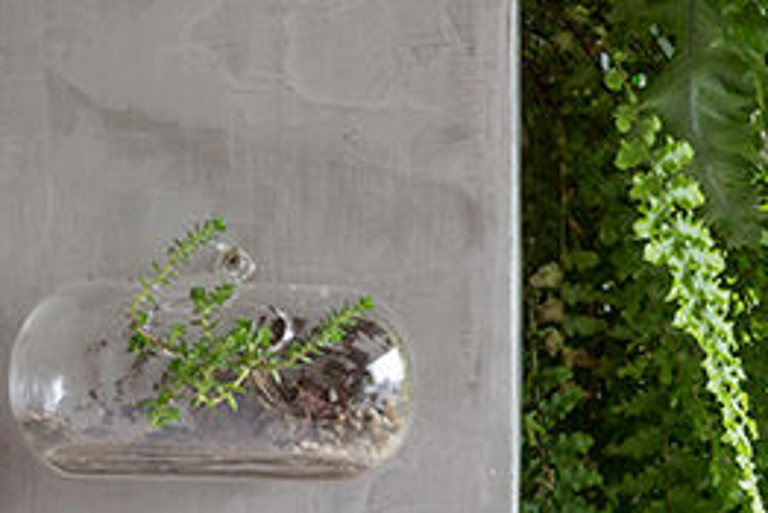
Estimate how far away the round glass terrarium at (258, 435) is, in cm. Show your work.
Opposite edges: (8, 380), (410, 380)
True span: about 25.0 cm
Apparent span = 410 - 8 = 402 px
Focal length: about 2720 px
Depth = focal length * true span / apparent span = 2720 * 25.0 / 402 = 169.2 cm
